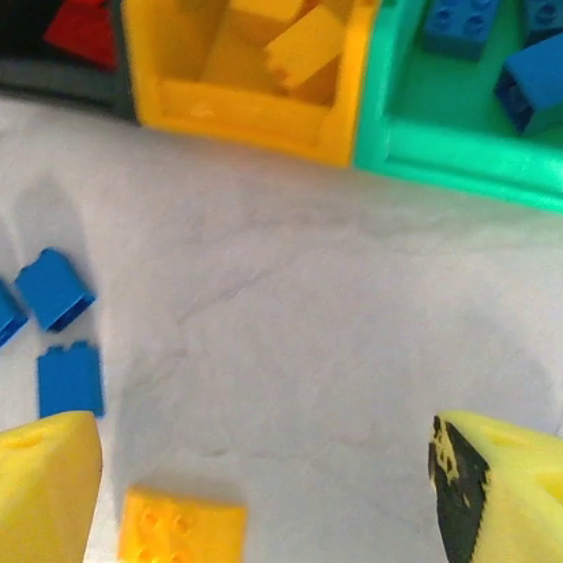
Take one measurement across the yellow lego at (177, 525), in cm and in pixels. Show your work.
Physical span ~ 6.0 cm
Opposite edges: (120, 525), (244, 525)
Span in the image = 244 - 120 = 124 px
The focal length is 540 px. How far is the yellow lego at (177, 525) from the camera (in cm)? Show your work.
Depth = focal length * physical span / span in the image = 540 * 6.0 / 124 = 26.1 cm
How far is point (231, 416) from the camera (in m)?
0.28
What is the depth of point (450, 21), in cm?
27.5
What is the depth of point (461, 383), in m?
0.25
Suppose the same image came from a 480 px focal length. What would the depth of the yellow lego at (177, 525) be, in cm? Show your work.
Depth = focal length * physical span / span in the image = 480 * 6.0 / 124 = 23.2 cm
